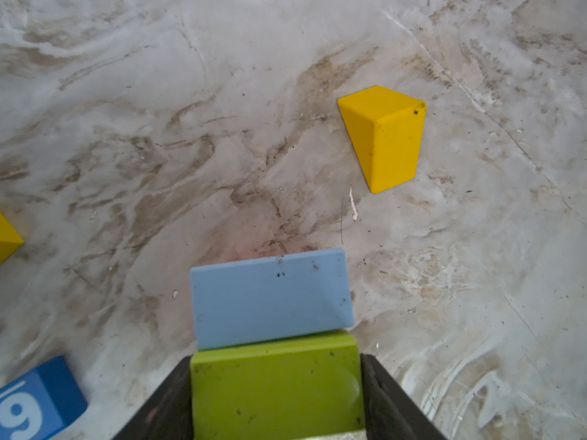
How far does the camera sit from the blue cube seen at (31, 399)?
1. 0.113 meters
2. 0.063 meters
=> 1.
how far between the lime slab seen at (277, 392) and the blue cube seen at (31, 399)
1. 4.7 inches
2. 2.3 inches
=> 1.
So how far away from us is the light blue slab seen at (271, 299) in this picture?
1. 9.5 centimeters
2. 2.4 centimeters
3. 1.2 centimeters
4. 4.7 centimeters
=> 1.
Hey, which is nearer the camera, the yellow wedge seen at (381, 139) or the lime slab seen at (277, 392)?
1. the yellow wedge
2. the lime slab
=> 2.
